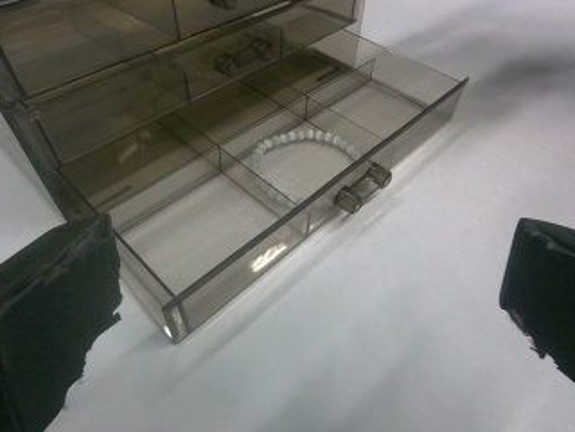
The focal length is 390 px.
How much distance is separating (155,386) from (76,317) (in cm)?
8.8

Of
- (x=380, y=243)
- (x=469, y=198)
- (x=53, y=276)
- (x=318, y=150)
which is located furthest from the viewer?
(x=318, y=150)

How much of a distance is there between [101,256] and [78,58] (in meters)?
0.112

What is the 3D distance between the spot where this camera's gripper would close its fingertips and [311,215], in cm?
7.3

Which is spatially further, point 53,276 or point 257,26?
point 257,26

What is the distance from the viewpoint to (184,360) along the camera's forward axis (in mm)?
152

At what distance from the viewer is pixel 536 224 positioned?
0.244ft

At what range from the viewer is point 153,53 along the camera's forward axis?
173mm

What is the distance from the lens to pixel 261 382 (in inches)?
5.84

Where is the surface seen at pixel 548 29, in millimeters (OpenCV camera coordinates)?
(244, -174, 371)

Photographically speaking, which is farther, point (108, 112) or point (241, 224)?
point (241, 224)

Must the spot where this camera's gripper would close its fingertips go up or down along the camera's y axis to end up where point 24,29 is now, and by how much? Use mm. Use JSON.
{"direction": "up", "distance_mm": 72}

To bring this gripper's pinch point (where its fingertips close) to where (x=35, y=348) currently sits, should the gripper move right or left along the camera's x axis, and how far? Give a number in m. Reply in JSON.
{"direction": "left", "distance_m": 0.047}

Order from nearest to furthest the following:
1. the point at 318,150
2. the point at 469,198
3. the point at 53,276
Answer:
the point at 53,276 → the point at 469,198 → the point at 318,150

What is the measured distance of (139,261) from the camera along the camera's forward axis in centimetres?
14.9

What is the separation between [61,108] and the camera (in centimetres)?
15.6

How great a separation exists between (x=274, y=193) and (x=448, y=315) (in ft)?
0.342

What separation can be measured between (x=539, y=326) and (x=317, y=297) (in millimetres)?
107

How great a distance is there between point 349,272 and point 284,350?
0.158 ft

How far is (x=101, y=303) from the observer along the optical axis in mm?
77

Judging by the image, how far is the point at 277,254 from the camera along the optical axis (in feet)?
0.604

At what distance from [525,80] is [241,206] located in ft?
0.831

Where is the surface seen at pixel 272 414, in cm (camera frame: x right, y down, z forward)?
(-0.6, 7.2, 14.1)

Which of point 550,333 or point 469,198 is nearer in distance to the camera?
point 550,333

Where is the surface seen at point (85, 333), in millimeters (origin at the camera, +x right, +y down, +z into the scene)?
(-39, 23, 73)

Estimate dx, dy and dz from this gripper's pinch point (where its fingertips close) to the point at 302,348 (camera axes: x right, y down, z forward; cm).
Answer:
(0.0, 4.7, 4.5)

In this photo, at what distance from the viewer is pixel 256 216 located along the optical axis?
0.203m
